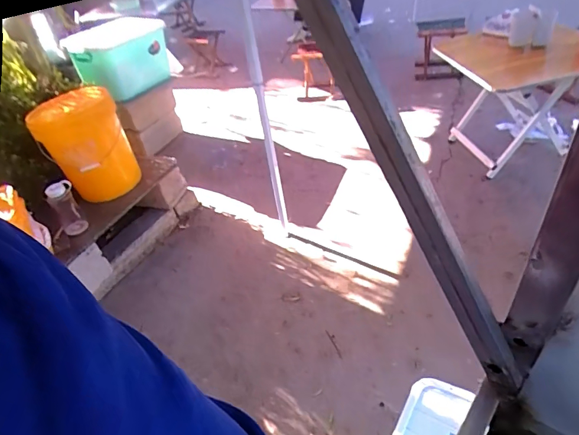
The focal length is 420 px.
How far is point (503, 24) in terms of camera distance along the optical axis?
61.54 inches

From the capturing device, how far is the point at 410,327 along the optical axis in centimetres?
154.3

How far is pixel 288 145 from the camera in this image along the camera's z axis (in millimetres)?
2304

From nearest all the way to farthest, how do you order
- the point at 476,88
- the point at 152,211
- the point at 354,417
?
1. the point at 354,417
2. the point at 152,211
3. the point at 476,88

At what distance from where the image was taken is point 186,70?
2698 millimetres

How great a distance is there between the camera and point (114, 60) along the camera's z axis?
1.983 metres

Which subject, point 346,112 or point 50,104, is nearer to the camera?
point 50,104

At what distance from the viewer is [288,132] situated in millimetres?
2308

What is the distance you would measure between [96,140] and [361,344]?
1250 mm

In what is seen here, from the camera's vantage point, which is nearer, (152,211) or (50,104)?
(50,104)

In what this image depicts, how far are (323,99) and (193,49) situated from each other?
87.9 cm

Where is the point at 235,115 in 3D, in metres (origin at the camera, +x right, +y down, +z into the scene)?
(-0.309, -0.582, 2.371)

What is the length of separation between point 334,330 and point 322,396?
23.6 cm

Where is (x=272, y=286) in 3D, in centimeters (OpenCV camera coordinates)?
(-6.9, 28.4, 171.3)

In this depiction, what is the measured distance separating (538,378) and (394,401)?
0.792 m

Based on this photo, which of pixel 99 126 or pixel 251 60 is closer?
pixel 251 60

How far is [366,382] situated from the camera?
137.1cm

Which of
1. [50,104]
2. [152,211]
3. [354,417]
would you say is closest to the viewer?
[354,417]

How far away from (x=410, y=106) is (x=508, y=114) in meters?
0.527

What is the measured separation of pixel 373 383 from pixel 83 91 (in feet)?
4.765

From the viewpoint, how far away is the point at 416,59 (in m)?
2.439

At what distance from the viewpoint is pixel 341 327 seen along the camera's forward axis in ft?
4.925

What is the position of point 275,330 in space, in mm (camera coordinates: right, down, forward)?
(-54, 422, 1557)
